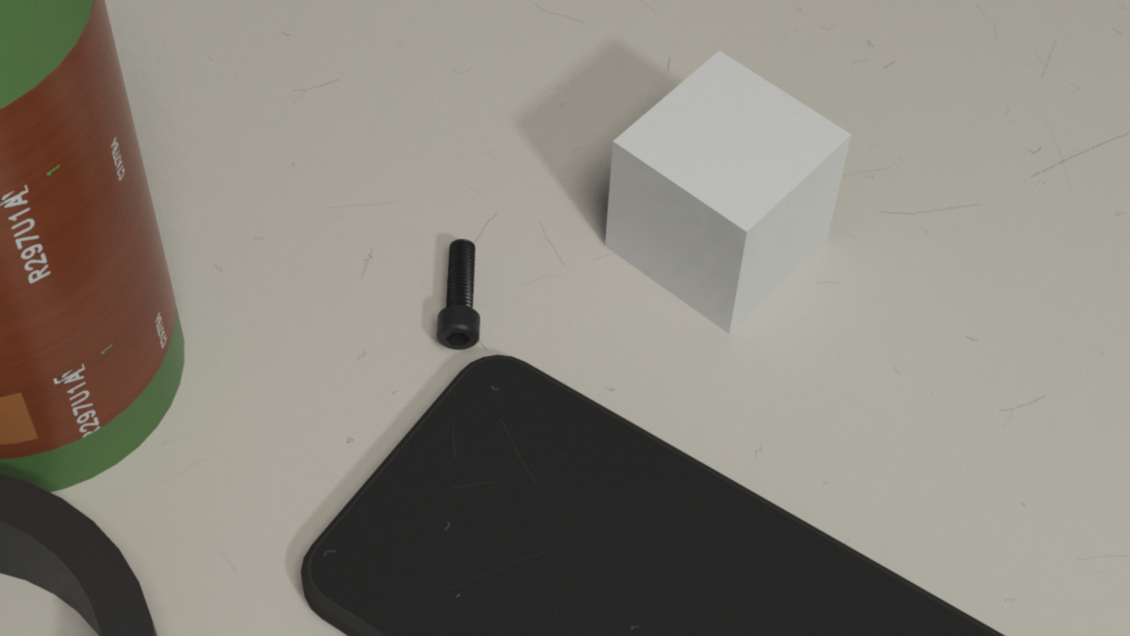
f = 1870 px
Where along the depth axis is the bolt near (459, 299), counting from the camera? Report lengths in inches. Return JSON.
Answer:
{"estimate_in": 16.0}
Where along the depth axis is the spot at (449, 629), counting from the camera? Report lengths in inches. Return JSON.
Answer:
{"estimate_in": 14.1}
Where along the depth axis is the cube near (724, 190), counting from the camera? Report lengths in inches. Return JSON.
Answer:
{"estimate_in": 15.3}
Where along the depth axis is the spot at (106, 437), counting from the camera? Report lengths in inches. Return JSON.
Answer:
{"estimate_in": 14.9}
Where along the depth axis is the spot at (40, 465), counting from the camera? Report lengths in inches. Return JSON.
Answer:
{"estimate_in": 14.8}
